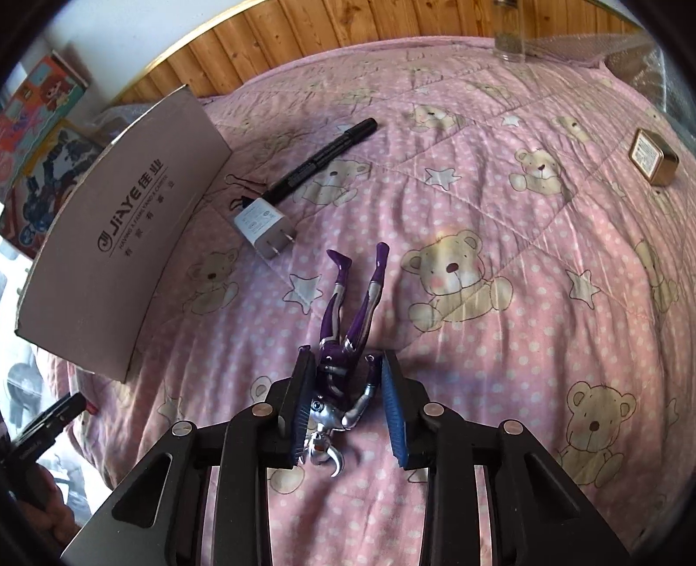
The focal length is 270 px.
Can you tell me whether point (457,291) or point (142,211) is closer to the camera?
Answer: Point (457,291), by the look of it.
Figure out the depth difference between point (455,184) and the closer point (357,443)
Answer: Roughly 63 mm farther from the camera.
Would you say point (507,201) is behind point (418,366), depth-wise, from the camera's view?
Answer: yes
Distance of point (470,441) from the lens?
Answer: Close to 61 mm.
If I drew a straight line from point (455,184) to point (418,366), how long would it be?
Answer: Around 131 mm.
